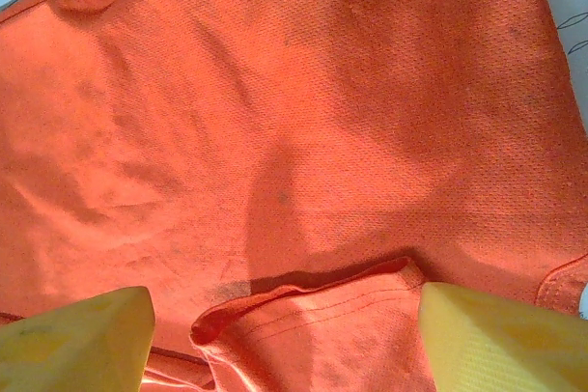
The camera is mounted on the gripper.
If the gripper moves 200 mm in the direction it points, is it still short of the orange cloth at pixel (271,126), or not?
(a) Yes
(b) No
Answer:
(b) No
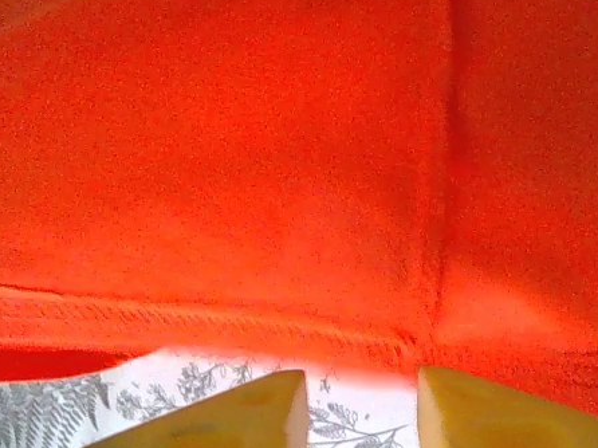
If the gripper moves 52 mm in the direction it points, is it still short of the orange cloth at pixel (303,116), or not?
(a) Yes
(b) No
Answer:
(a) Yes
